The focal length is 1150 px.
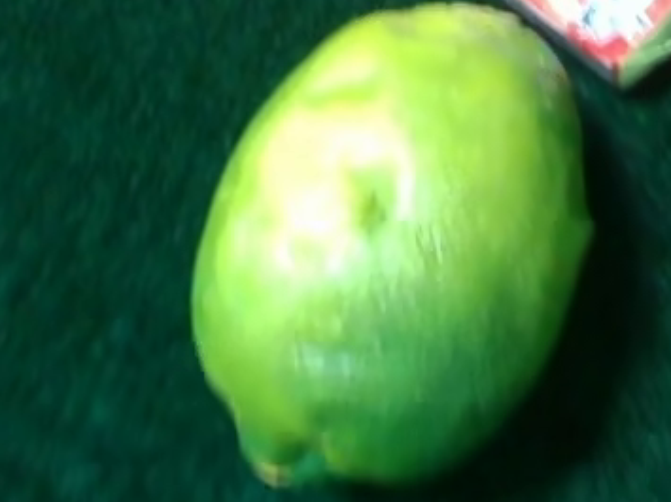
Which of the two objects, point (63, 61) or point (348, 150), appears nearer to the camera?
point (348, 150)

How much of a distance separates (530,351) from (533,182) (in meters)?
0.026

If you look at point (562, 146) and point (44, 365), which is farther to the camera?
point (44, 365)

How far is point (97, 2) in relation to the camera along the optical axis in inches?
9.72

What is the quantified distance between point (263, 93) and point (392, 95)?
0.068 m

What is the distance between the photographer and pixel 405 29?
0.590 ft

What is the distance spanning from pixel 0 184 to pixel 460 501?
0.118 meters

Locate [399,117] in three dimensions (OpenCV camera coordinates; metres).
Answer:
(0.009, -0.019, 0.170)

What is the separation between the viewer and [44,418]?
236mm

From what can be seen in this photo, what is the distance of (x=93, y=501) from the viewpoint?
9.08 inches

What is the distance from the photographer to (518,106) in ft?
0.574

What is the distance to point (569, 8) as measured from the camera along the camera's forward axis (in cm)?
20.9

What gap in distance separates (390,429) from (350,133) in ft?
0.147

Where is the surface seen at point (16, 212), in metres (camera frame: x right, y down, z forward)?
(-0.068, -0.008, 0.245)

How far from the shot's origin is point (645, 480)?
0.208 meters

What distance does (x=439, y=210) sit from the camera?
0.167m

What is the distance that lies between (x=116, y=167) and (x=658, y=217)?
109 mm

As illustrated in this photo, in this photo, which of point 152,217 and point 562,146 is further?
point 152,217

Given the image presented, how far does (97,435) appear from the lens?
0.233 m

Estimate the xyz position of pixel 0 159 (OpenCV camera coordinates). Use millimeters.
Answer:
(-72, -20, 247)

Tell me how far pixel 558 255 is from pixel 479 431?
30 mm
